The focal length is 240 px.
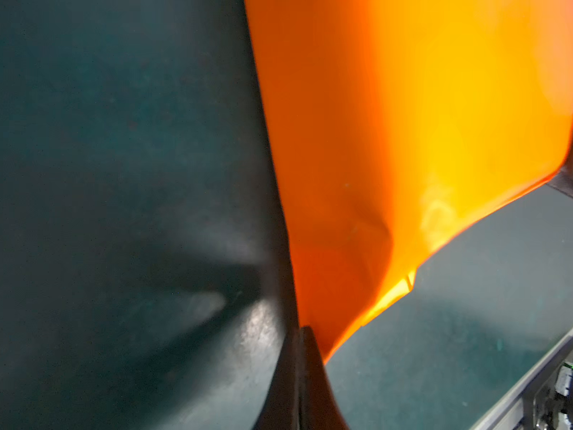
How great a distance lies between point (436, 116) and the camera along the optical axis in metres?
0.07

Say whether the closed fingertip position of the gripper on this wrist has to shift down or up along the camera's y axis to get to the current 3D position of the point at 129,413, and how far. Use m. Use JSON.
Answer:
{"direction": "down", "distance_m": 0.019}

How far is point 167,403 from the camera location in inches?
3.87

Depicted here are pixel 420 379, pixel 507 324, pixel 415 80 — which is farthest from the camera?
pixel 507 324

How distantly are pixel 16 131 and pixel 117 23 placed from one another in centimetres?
4.6

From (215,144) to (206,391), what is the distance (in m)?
0.10

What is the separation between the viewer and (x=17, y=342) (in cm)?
7.8

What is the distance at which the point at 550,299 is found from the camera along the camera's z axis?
29.9 cm

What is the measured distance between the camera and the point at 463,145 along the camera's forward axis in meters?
0.07

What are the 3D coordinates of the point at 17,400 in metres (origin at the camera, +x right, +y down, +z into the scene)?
(-0.082, 0.053, 0.079)

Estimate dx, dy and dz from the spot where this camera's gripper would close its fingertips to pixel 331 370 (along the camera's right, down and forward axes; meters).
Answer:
(0.022, 0.032, 0.040)

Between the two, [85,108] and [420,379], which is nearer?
[85,108]

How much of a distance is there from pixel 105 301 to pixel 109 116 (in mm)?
60

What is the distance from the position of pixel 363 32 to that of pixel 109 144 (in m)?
0.09

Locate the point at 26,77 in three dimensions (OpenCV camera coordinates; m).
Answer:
(-0.080, -0.039, 0.076)

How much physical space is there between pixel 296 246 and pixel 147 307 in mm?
60

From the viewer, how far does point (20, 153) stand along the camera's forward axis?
0.08m

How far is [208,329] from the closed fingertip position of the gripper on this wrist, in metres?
0.04

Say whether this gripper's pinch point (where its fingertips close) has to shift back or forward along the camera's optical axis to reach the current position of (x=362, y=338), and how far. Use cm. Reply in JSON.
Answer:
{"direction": "forward", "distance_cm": 5.0}

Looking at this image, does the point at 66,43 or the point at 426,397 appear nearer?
the point at 66,43

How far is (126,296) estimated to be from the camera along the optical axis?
90 millimetres

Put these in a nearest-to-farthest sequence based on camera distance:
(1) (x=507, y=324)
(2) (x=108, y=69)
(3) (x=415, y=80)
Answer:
(3) (x=415, y=80) < (2) (x=108, y=69) < (1) (x=507, y=324)

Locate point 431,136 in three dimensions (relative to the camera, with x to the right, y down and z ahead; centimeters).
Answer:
(4.2, -2.1, 6.6)

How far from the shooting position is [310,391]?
0.212ft

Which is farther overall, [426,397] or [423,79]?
[426,397]

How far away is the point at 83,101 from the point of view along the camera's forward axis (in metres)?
0.08
